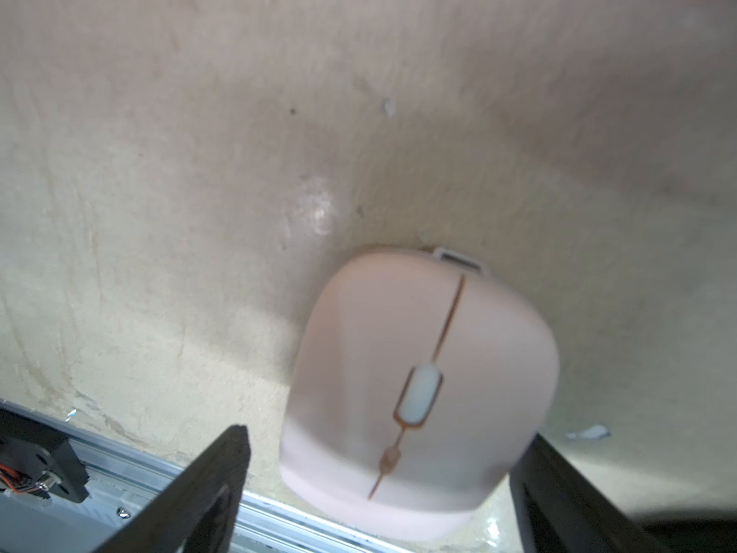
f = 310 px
the depth at the white scroll wheel near [420, 396]?
(A) 0.104 meters
(B) 0.066 meters

(B) 0.066 meters

Looking from the camera, how much further away is the black bracket near [11, 445] than the surface at [309, 140]?
(A) 0.125 meters
(B) 0.204 meters

(A) 0.125 meters

Tell me the distance from the viewpoint to the aluminium rail near [131, 473].
(A) 0.336 meters
(B) 0.196 meters

(B) 0.196 meters

Tell me how far into the scene the small white fleck near [588, 432] sits, measured from the camera.
(A) 0.086 meters
(B) 0.179 meters
(C) 0.124 meters
(D) 0.256 meters

(A) 0.086 meters

Give the range difference of the surface at [232, 370] relative to the surface at [597, 385].
(A) 0.055 meters
(B) 0.024 meters
(C) 0.036 meters

(C) 0.036 meters

Are the camera and the surface at [393, 191] separated by more than 0.09 meters?
(A) Yes
(B) No

(B) No

Measure the straight-line distance from the aluminium rail near [131, 473] to the white scroll wheel near [420, 396].
(A) 0.392 meters
(B) 0.223 meters
(C) 0.072 meters
(D) 0.127 meters

(B) 0.223 meters

